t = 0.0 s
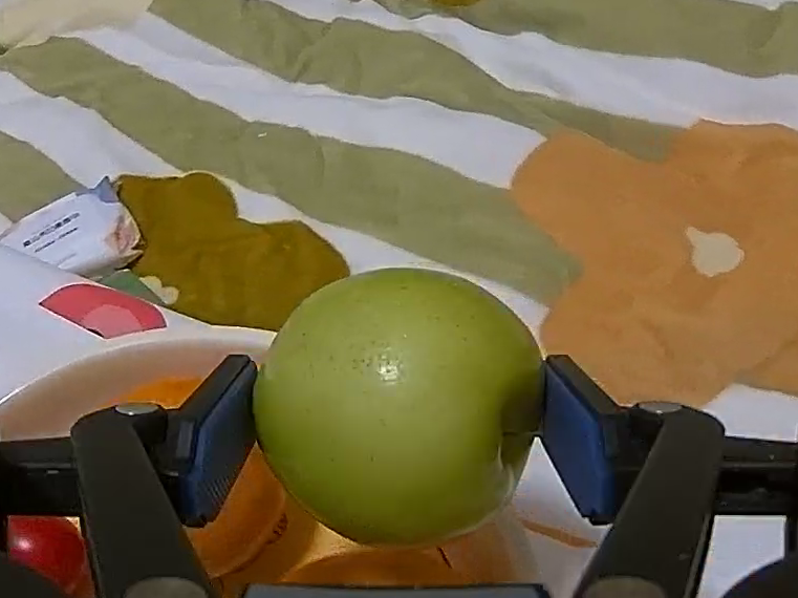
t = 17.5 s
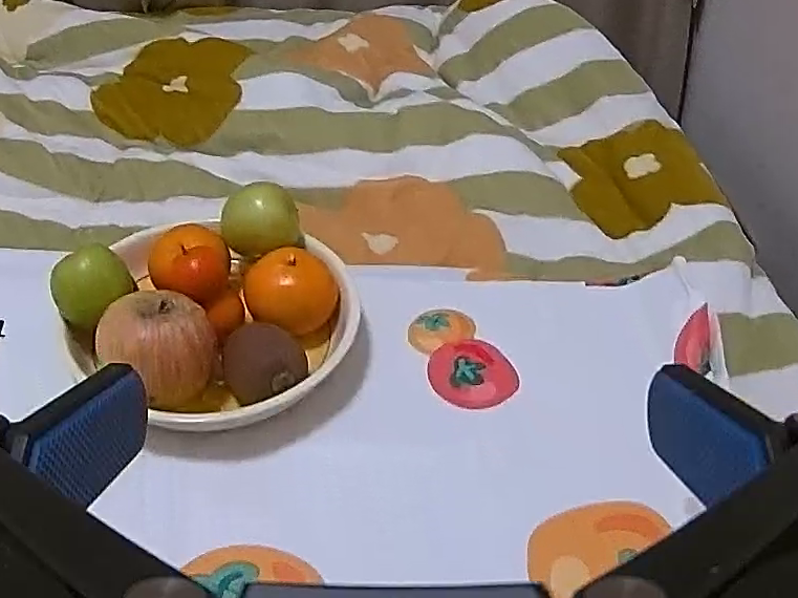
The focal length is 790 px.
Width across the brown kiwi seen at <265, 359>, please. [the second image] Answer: 0.050 metres
